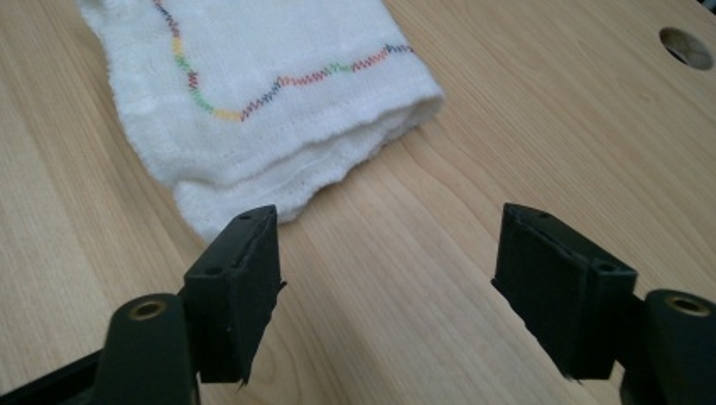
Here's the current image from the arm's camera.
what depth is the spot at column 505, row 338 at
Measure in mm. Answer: 159 mm
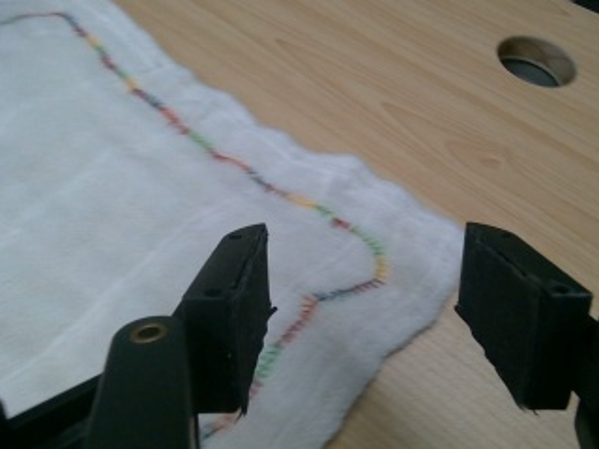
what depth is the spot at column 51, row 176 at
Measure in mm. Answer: 179 mm
